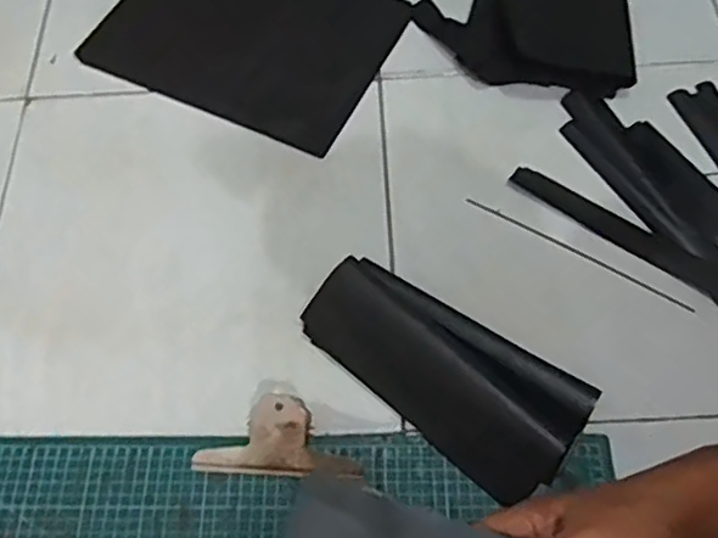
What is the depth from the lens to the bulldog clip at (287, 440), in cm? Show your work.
Edge pixels: (190, 460), (362, 470)
True span parallel to the image plane ~ 14.4 cm
Apparent span = sqrt((362 - 190)**2 + (470 - 460)**2) = 172 px
Focal length ~ 700 px
Depth = focal length * true span / apparent span = 700 * 14.4 / 172 = 58.6 cm
